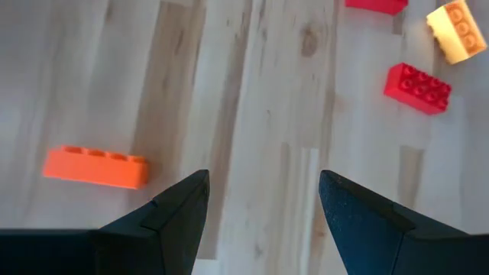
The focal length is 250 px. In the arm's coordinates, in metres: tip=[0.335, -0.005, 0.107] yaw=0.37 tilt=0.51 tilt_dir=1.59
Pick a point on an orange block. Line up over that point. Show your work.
Orange block: at (96, 166)
Spot straight below the gripper: (232, 177)
Gap right in the image: about -0.105 m
Gap up in the image: about 0.009 m
Image right, in the arm's axes = (cos(yaw), sin(yaw)) = (cos(0.37), sin(0.37)) = (0.932, 0.362)
Image up, in the arm's axes = (-sin(yaw), cos(yaw)) = (-0.362, 0.932)
Move = gap right * image right + gap up * image up = -0.105 * (0.932, 0.362) + 0.009 * (-0.362, 0.932) = (-0.101, -0.030) m
Goal = tip + move = (0.335, -0.005) + (-0.101, -0.030) = (0.234, -0.035) m
Length of the move = sqrt((-0.101)^2 + (-0.030)^2) = 0.105 m
Lined up to begin with (within 0.02 m)? 0.105 >= 0.02, so no
